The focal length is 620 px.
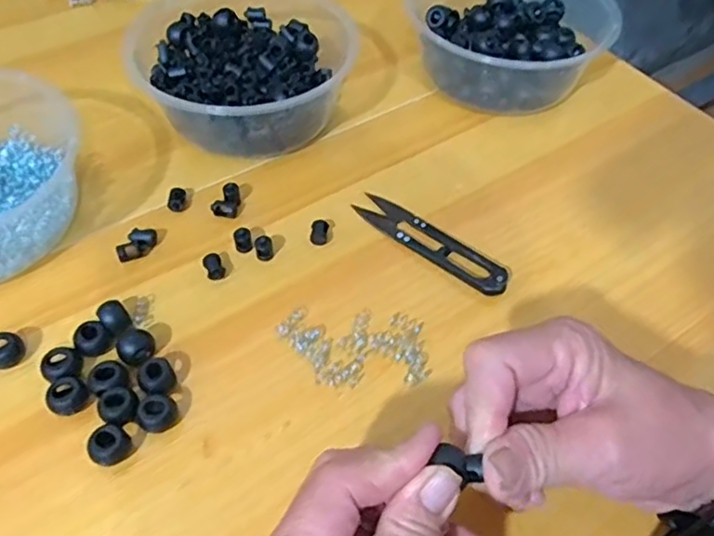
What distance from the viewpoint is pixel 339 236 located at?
1.175 feet

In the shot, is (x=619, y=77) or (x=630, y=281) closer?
(x=630, y=281)

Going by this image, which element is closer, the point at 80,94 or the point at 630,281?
the point at 630,281

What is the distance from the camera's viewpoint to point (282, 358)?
1.019 ft

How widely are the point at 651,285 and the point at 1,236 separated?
0.348m

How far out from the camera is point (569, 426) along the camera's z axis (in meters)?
0.211

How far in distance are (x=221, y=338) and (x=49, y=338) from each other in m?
0.084

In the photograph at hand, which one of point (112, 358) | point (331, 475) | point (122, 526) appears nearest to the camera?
point (331, 475)

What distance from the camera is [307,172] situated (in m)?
0.393

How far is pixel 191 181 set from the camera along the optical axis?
15.05 inches

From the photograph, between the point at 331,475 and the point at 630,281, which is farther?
the point at 630,281

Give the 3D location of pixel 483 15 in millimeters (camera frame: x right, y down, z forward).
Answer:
(90, -180, 441)

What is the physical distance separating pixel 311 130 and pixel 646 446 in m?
0.264

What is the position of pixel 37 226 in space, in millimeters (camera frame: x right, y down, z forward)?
(-167, -22, 329)

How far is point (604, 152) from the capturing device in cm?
40.8

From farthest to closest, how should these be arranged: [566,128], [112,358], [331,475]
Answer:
[566,128] > [112,358] > [331,475]

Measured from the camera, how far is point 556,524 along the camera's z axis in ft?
0.874

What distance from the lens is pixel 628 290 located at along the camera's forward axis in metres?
0.339

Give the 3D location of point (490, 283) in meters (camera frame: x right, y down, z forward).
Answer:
(0.071, 0.008, 0.330)

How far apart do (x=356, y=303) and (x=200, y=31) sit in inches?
8.60

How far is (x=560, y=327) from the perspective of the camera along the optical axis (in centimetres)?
22.6

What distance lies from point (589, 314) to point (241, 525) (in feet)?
0.671

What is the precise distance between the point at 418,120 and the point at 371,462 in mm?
278
